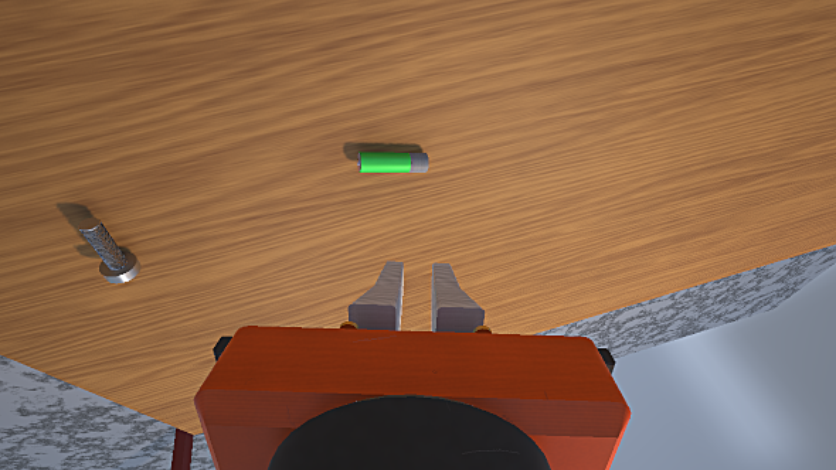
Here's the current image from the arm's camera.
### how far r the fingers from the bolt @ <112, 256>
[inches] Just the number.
9.4

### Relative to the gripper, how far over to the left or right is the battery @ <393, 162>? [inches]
0.8 left

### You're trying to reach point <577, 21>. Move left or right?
right

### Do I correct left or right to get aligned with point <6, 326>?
left

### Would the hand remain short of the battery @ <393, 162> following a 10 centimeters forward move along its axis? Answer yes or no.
yes

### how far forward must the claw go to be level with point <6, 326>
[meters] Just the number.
0.113

